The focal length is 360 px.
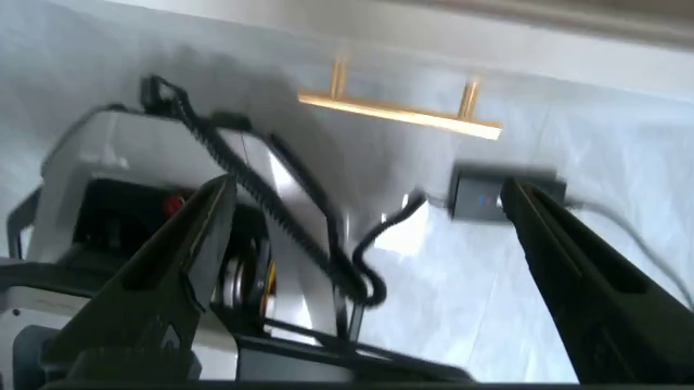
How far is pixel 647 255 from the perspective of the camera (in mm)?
745

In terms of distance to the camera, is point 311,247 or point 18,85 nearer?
point 311,247

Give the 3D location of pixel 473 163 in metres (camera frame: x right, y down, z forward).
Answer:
(0.255, -0.066, 0.707)

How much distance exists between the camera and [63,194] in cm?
49.7

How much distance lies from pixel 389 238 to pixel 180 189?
44.3 centimetres

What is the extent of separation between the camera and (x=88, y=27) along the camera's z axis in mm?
731

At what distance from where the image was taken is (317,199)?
0.51 metres

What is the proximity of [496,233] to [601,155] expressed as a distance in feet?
0.83

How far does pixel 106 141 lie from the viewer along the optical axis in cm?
47.8

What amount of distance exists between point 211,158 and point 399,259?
476 mm

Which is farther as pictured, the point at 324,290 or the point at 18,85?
the point at 18,85

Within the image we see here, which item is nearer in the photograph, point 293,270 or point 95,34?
point 293,270

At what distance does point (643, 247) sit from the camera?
0.74m

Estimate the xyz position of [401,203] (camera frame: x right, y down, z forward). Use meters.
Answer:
(0.118, 0.015, 0.745)

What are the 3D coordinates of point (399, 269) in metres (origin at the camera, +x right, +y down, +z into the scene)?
(0.121, 0.165, 0.794)

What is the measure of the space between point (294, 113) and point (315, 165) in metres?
0.11

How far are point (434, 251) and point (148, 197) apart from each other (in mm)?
560

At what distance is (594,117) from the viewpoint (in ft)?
2.23

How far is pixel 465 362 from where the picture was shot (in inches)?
33.72

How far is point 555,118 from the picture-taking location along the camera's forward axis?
2.254 feet

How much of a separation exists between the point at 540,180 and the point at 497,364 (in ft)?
1.52
